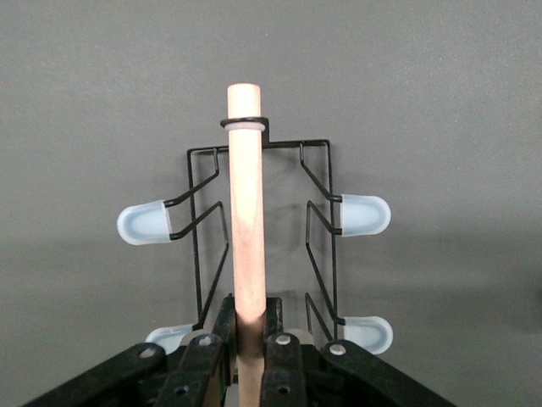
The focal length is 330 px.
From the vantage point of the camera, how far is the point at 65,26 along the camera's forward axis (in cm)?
29.9

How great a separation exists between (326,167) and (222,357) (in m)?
0.231

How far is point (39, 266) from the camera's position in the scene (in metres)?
0.331

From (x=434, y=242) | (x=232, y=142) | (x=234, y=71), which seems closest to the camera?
(x=232, y=142)

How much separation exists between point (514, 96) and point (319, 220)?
0.216 meters

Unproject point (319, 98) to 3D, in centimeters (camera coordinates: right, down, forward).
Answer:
(4.3, -10.1, 30.7)

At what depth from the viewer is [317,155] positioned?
0.314 m

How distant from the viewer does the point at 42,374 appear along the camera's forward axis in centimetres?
34.7

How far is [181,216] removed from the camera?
0.324 meters

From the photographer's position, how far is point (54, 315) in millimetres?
339

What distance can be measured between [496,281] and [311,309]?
0.627 feet

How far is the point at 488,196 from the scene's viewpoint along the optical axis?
319 mm

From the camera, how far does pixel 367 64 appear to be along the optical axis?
0.302 meters

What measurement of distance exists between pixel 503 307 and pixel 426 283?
8.6 cm

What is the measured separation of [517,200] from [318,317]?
0.228 meters

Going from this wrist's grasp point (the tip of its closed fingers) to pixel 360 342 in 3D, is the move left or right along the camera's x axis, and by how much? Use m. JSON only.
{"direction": "right", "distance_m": 0.054}

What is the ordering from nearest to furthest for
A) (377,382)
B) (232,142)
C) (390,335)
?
1. (377,382)
2. (232,142)
3. (390,335)

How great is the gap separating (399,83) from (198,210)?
226 millimetres

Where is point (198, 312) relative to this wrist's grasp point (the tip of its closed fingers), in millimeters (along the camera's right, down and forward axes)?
(-66, 45, 168)

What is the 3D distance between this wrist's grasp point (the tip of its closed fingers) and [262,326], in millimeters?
24

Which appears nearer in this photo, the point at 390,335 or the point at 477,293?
the point at 390,335

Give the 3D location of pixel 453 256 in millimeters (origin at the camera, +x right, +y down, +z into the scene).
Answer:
(181, 50, 328)

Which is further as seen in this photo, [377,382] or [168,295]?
[168,295]

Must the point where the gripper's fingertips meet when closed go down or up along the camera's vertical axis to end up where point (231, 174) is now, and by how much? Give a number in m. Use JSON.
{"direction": "up", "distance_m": 0.075}

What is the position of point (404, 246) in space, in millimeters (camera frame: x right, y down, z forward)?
(130, 39, 326)

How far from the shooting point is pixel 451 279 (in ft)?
1.086

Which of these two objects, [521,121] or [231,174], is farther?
[521,121]
